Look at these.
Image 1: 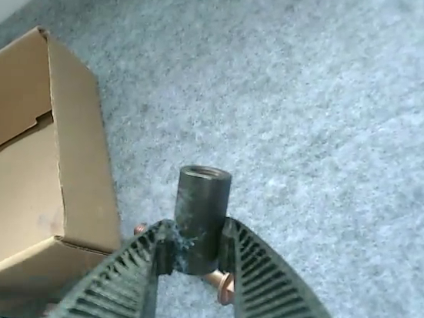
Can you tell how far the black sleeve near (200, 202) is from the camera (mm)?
108
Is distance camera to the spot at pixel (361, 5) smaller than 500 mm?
Yes.
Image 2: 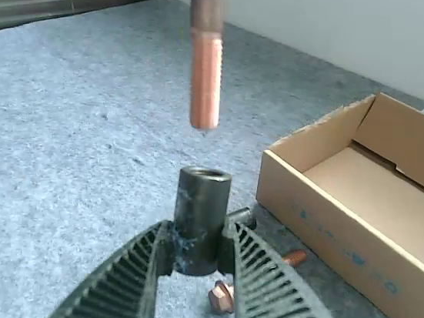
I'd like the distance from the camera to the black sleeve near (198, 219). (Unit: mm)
109
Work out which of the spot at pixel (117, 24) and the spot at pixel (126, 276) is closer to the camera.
spot at pixel (126, 276)
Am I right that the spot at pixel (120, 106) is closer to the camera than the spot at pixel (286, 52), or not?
Yes.
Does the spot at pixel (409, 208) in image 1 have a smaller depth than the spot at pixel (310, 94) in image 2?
Yes.
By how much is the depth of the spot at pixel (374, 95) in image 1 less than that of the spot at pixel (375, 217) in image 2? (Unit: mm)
97
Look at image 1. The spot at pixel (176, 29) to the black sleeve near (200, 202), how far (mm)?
184
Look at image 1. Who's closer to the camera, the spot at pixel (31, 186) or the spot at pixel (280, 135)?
spot at pixel (280, 135)
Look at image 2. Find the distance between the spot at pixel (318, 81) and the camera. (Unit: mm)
456
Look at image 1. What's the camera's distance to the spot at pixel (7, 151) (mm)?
276
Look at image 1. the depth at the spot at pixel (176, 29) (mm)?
255
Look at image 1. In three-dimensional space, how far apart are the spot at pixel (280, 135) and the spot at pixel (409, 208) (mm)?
71
